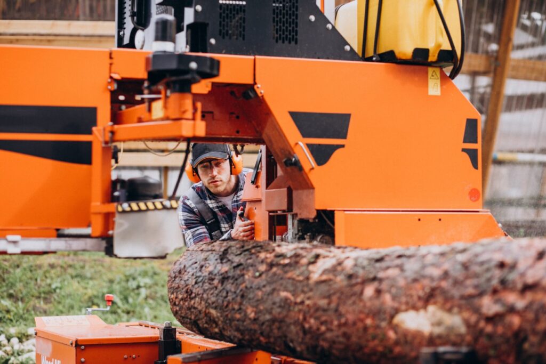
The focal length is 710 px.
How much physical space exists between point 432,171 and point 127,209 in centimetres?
145

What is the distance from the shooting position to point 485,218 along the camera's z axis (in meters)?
3.43

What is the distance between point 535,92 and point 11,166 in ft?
23.3

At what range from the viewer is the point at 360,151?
3309 millimetres

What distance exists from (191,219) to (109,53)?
2.24 meters

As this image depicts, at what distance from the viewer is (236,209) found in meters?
5.13

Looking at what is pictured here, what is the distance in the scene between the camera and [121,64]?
3.14 meters

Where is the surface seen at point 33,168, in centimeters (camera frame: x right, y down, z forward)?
(-105, -6, 312)

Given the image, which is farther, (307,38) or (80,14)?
(80,14)

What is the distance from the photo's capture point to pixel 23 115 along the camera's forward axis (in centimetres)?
311

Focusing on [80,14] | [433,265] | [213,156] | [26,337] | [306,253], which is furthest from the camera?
[80,14]

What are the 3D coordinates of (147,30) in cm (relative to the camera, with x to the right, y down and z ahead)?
(-64, -78, 363)

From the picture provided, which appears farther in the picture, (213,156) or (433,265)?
(213,156)

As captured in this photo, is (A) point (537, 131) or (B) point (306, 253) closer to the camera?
(B) point (306, 253)

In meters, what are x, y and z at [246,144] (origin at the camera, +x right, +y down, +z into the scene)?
(-0.15, -0.21, 3.89)

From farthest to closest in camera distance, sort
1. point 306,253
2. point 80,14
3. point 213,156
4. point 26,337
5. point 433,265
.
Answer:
point 80,14 → point 26,337 → point 213,156 → point 306,253 → point 433,265

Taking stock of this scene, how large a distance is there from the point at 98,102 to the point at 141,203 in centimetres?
49

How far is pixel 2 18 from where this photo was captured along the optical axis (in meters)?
7.82

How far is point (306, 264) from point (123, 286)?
201 inches

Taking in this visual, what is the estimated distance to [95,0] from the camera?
26.3ft

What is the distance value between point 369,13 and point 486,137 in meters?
5.01

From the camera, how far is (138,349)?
385 cm

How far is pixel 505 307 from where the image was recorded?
203 centimetres
